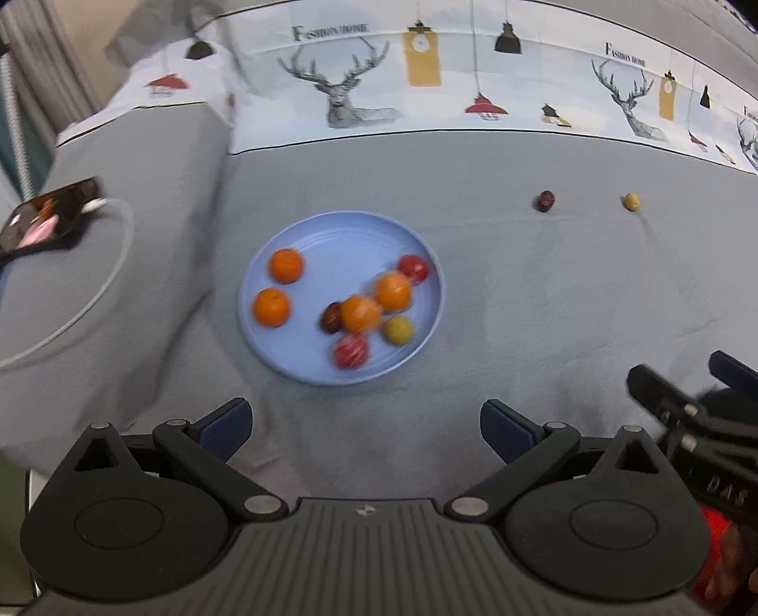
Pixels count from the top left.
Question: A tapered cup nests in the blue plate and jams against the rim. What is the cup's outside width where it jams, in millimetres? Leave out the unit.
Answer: 187

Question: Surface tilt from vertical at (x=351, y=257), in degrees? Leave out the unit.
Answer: 86

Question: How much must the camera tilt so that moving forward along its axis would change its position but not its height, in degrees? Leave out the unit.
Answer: 60

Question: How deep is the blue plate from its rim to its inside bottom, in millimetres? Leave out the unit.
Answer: 20

